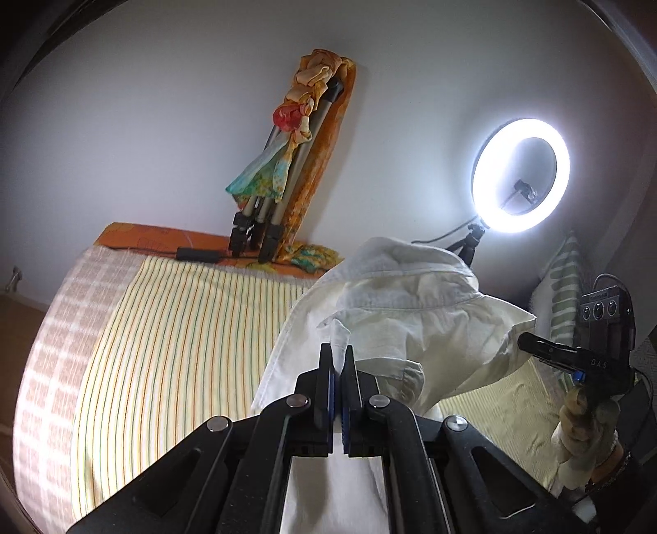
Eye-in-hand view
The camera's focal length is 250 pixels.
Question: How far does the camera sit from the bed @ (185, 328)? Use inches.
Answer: 9.9 inches

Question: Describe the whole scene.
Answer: A black two-jawed gripper reaches in from the bottom toward a white garment, over a surface covered with patterned cloths. Behind it, a folded tripod draped with a colorful scarf leans against a pale wall, and a bright ring light glows to the right. At the right edge, a gloved hand is next to another black device with round lenses or sensors on it.

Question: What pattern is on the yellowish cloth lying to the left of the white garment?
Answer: Thin colored stripes

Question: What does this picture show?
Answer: A black gripper is at a white collared garment above a cloth-covered bed, with a glowing ring light and a scarf-draped tripod in the background.

